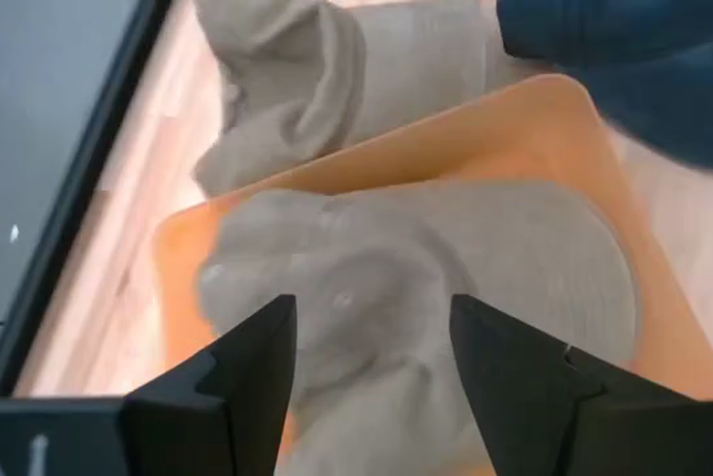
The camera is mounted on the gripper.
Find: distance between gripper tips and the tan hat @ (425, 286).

Around 6.2 centimetres, I'd say.

